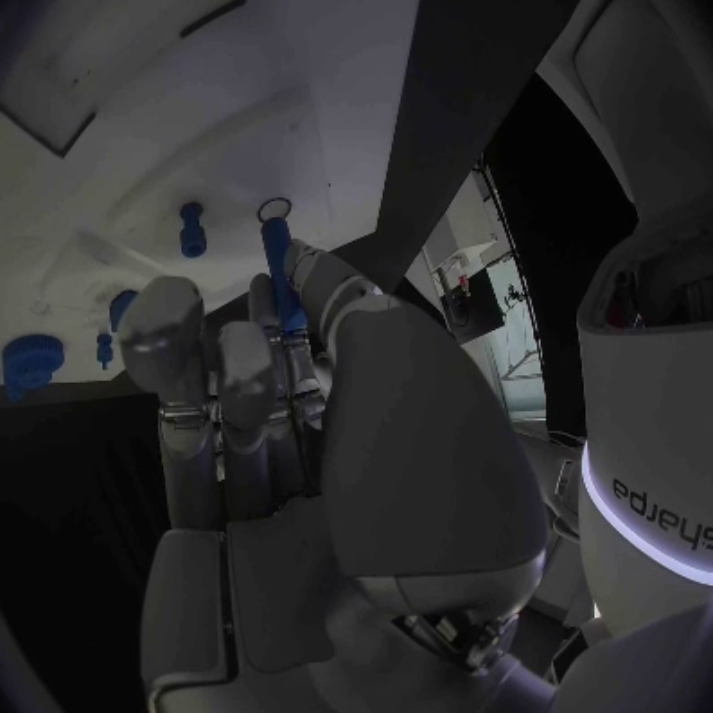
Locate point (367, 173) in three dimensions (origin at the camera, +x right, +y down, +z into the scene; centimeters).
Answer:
(0.8, -10.2, 15.0)

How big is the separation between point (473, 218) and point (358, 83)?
70.71 inches

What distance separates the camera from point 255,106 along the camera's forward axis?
71 millimetres

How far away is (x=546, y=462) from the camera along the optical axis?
1.173 feet

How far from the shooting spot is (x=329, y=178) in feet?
0.452

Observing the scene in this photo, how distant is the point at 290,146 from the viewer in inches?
3.82

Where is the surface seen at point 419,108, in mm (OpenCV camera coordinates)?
(37, -115, 109)

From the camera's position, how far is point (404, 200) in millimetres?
209

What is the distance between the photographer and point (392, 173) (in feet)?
0.528

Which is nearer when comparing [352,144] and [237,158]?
[237,158]

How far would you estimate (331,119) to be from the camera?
96mm

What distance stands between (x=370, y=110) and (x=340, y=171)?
0.041 metres

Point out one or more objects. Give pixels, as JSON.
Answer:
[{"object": "blue peg", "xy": [277, 273]}]

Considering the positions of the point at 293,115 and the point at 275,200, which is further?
the point at 275,200

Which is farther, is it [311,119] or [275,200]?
[275,200]

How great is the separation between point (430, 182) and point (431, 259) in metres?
1.547

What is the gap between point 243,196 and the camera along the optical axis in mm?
111

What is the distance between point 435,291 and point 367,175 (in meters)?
1.595
